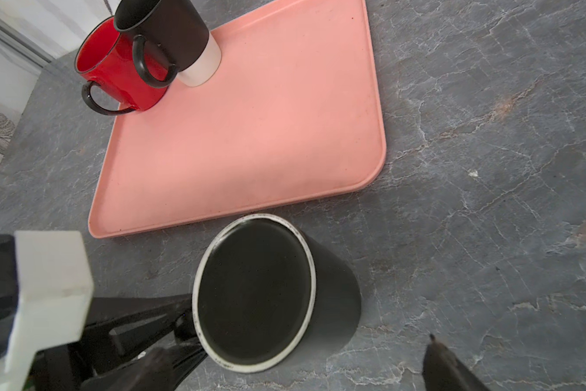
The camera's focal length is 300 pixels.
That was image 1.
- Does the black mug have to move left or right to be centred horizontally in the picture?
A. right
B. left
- A.
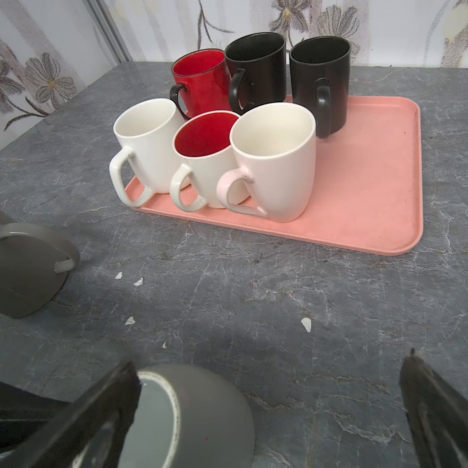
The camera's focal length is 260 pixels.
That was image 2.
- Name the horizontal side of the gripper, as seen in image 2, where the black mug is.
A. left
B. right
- B.
